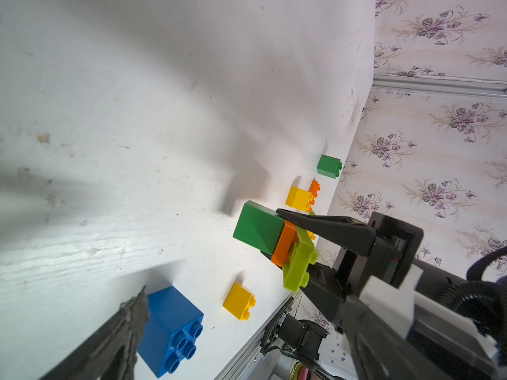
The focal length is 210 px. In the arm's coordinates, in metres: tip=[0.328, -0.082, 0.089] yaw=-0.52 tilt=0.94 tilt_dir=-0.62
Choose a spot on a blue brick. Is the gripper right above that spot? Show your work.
Blue brick: at (172, 329)
Going straight down, the gripper lands at: (140, 228)
Gap right in the picture ≈ -0.013 m (measured in the arm's xy plane; from this camera angle, the point appears right of the landing spot)
Gap up in the picture ≈ -0.055 m
Picture right, in the arm's axes = (cos(yaw), sin(yaw)) = (cos(-0.52), sin(-0.52)) = (0.868, -0.497)
Picture up, in the arm's axes = (-sin(yaw), cos(yaw)) = (0.497, 0.868)
Move = gap right · picture right + gap up · picture up = -0.013 · (0.868, -0.497) + (-0.055) · (0.497, 0.868) = (-0.039, -0.041) m
Goal = tip + move = (0.328, -0.082) + (-0.039, -0.041) = (0.289, -0.123) m
Length of the move = √((-0.039)² + (-0.041)²) = 0.057 m
Lined up (within 0.02 m)? 0.057 ≥ 0.02, so no
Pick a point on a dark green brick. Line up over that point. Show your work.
Dark green brick: at (259, 228)
Going straight down, the gripper lands at: (140, 228)
Gap right in the picture ≈ 0.081 m
Gap up in the picture ≈ -0.037 m
Picture right, in the arm's axes = (cos(yaw), sin(yaw)) = (cos(-0.52), sin(-0.52)) = (0.868, -0.497)
Picture up, in the arm's axes = (-sin(yaw), cos(yaw)) = (0.497, 0.868)
Move = gap right · picture right + gap up · picture up = 0.081 · (0.868, -0.497) + (-0.037) · (0.497, 0.868) = (0.052, -0.072) m
Goal = tip + move = (0.328, -0.082) + (0.052, -0.072) = (0.380, -0.154) m
Length of the move = √(0.052² + (-0.072)²) = 0.089 m
Lined up to begin with (within 0.02 m)? 0.089 ≥ 0.02, so no
